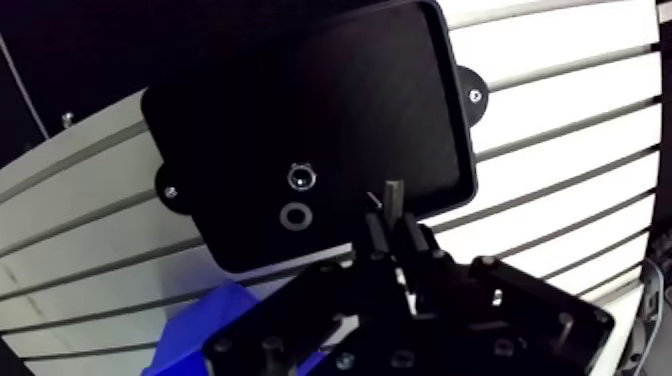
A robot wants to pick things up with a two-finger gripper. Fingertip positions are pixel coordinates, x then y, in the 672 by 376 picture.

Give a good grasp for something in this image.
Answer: [[280, 153], [322, 193]]

